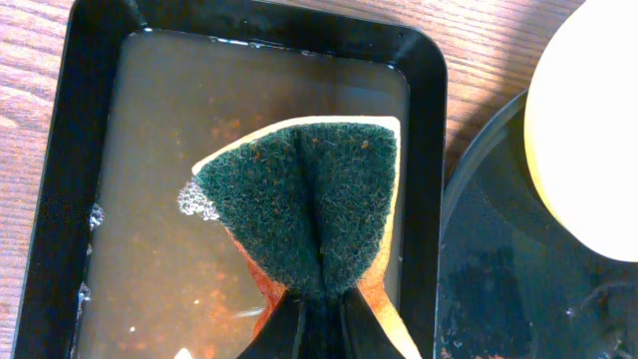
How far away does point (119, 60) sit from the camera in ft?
0.581

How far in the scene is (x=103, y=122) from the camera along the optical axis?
0.170 m

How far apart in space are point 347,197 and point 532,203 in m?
0.194

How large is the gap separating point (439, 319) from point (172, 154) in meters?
0.186

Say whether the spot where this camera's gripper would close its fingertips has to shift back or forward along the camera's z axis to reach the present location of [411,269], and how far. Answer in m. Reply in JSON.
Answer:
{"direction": "forward", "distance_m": 0.092}

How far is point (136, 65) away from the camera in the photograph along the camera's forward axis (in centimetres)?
18.0

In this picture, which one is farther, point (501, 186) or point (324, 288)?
point (501, 186)

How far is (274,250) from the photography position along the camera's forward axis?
0.081 m

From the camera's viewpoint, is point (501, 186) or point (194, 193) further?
point (501, 186)

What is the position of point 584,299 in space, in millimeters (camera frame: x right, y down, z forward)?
(179, 82, 219)

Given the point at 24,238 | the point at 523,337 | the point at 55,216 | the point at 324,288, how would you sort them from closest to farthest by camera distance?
the point at 324,288 < the point at 55,216 < the point at 24,238 < the point at 523,337

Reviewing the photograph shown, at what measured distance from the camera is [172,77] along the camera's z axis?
0.184 meters

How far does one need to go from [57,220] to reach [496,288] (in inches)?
9.70

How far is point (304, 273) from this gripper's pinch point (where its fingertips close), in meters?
0.019

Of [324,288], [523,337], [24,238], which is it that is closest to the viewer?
[324,288]

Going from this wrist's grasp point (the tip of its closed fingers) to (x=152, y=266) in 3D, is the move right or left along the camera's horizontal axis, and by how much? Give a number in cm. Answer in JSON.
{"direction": "left", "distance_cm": 9.1}

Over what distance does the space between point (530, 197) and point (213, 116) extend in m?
0.212

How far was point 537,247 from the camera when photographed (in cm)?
21.6

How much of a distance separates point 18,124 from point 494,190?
284 millimetres

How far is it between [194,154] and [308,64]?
86 mm

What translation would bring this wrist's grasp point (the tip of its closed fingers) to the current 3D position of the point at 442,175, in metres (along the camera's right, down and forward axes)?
(0.064, -0.037, 0.074)

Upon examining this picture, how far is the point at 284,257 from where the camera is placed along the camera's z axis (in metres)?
0.081

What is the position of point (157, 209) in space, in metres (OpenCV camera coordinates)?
(-0.091, 0.016, 0.177)

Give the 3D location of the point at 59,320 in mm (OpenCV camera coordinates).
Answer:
(-124, 66, 150)

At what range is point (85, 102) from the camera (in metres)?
0.155

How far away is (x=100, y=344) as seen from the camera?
166mm

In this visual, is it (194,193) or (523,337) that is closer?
(194,193)
